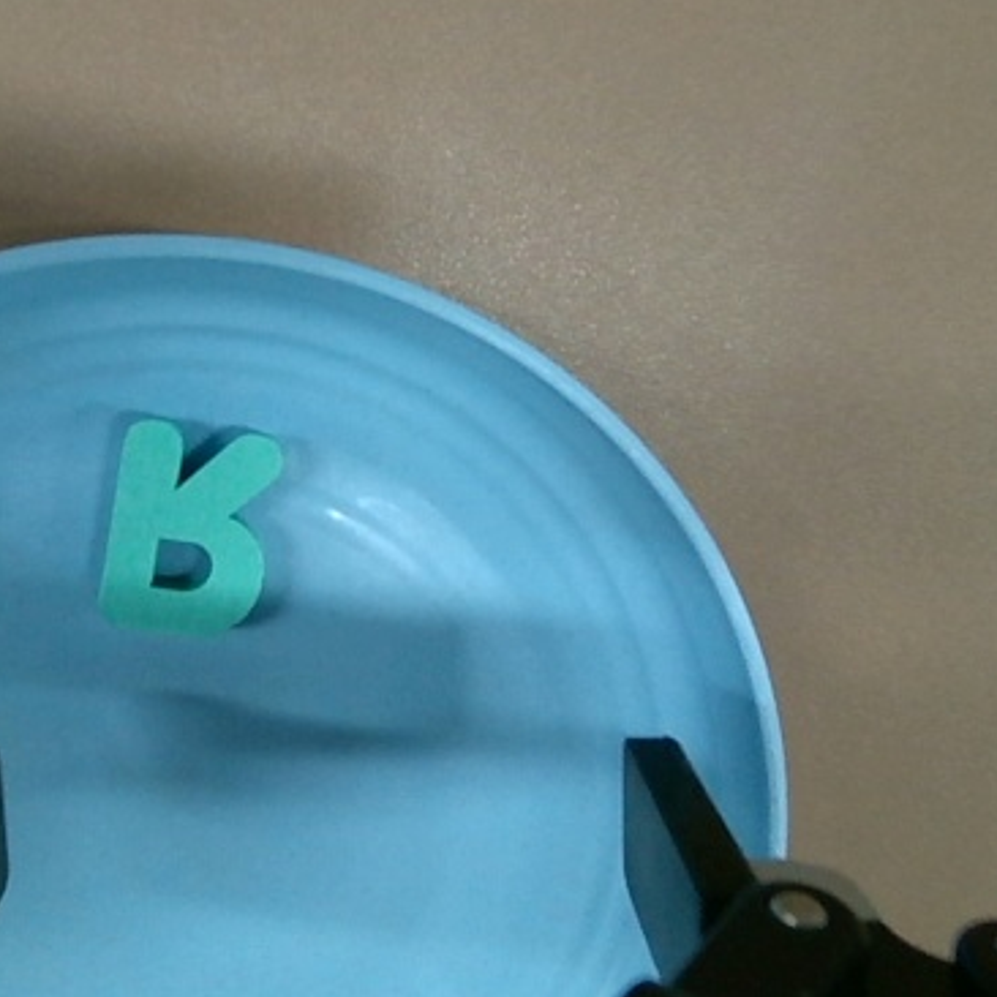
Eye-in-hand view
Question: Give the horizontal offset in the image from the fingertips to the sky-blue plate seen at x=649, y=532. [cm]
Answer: 5 cm right

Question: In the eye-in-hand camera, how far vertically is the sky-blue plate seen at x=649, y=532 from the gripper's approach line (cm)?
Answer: 3 cm up

